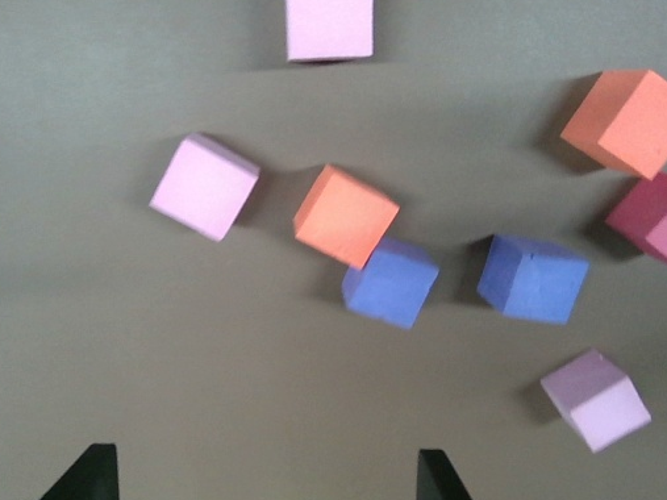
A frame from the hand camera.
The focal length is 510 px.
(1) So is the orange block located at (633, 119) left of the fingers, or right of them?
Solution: right
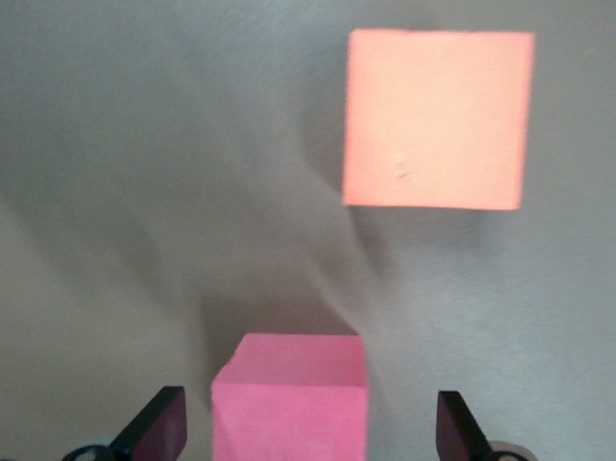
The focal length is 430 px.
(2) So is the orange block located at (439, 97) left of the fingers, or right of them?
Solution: right
